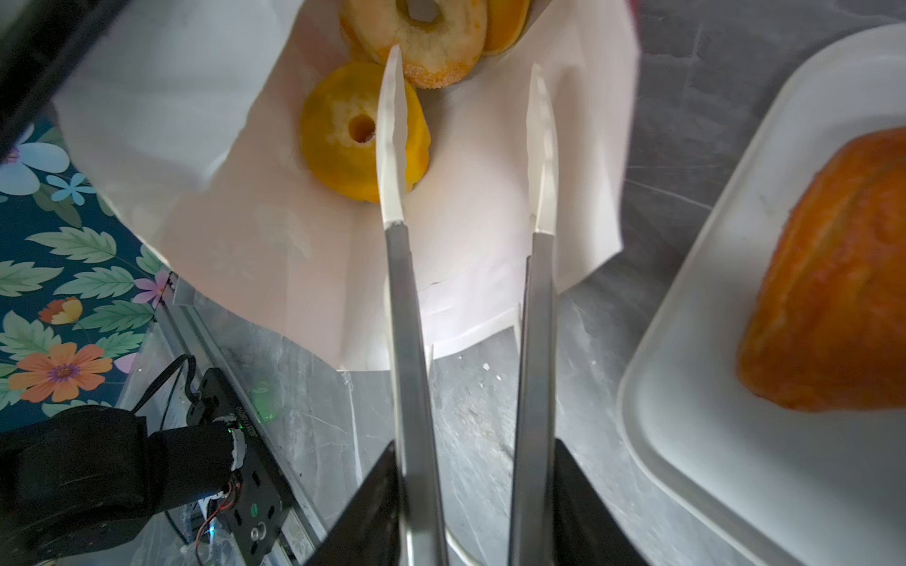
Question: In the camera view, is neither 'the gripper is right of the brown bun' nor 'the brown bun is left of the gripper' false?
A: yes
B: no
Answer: B: no

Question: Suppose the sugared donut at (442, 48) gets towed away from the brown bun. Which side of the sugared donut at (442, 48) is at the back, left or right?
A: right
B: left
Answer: A: right

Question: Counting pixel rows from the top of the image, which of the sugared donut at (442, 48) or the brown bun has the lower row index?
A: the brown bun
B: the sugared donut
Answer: B: the sugared donut

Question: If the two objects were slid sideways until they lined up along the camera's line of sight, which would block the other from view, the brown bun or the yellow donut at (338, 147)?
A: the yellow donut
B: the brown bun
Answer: B: the brown bun

